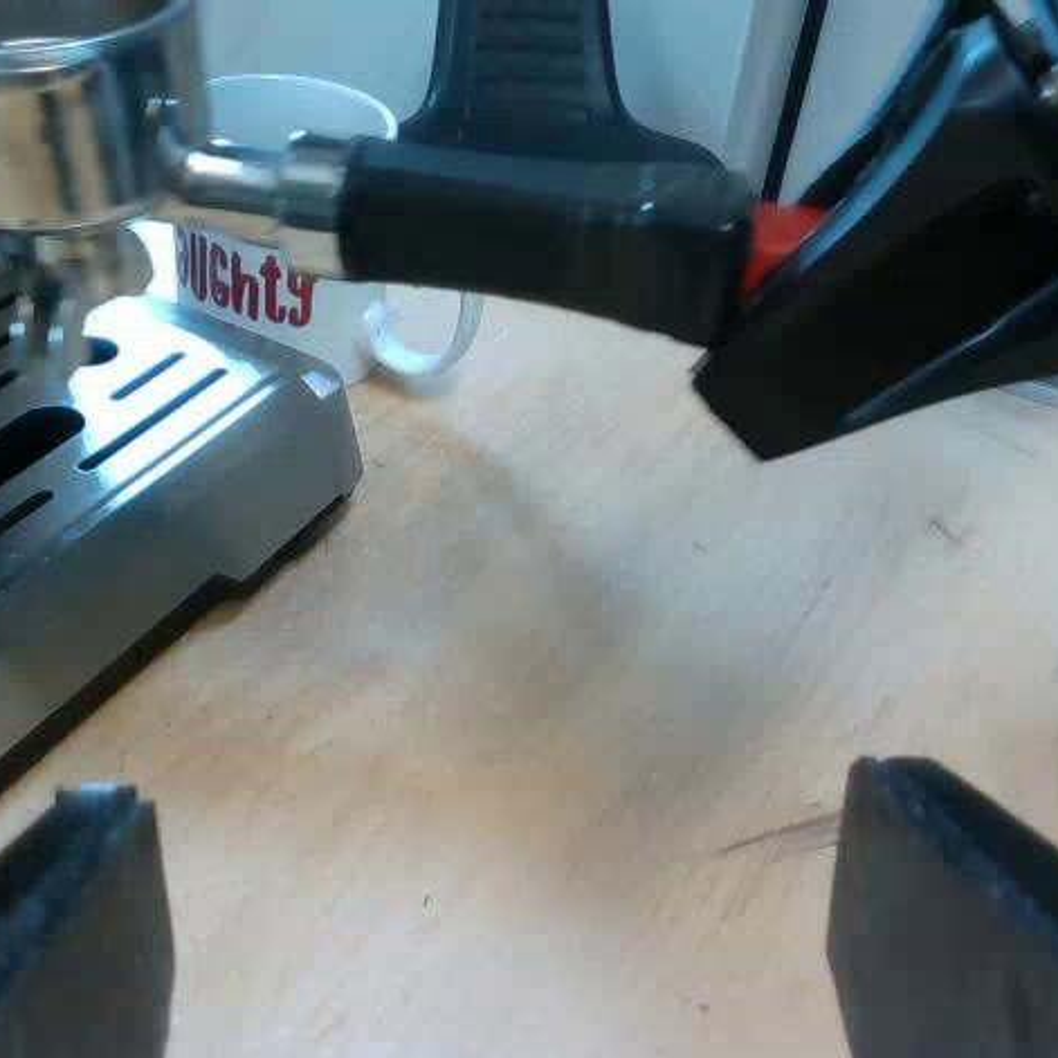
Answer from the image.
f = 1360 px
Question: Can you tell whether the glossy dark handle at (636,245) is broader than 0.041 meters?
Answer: no

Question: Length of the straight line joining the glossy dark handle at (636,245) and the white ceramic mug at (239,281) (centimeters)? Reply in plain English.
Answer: distance from the glossy dark handle at (636,245) to the white ceramic mug at (239,281) is roughly 28.6 centimeters

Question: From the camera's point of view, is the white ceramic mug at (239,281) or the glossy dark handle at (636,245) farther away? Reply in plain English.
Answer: Given the glossy dark handle at (636,245) and the white ceramic mug at (239,281), the farther one from the lens is the white ceramic mug.

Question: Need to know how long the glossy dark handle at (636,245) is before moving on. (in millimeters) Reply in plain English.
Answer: From one end to the other, the glossy dark handle at (636,245) is roughly 73 millimeters.

